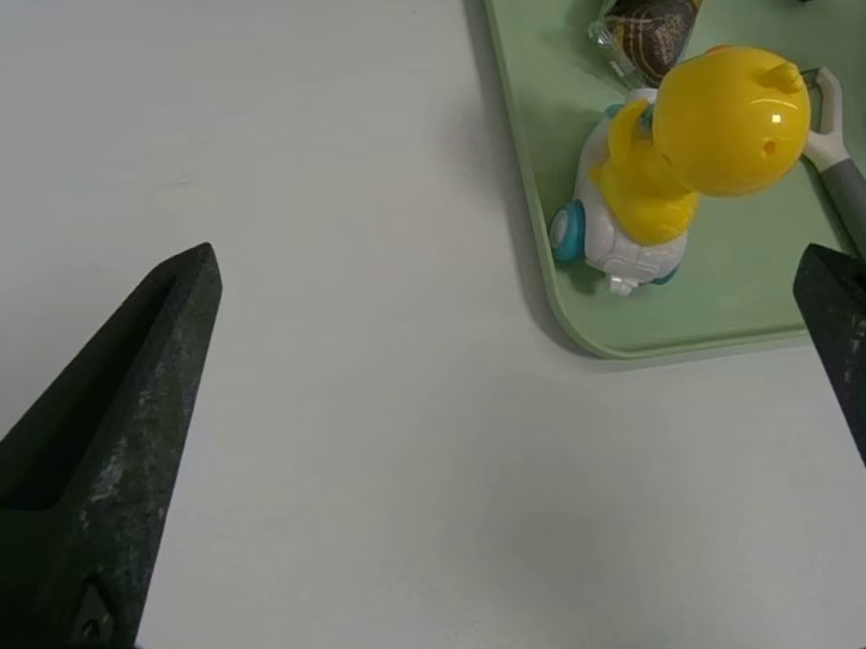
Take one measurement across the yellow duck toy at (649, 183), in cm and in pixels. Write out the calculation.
Real span ≈ 11.7 cm
Edge pixels: (566, 261), (785, 59)
Span in the image = √((785 - 566)² + (261 - 59)²) = 298 px
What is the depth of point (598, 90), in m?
0.384
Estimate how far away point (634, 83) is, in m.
0.381
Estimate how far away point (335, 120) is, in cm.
33.5
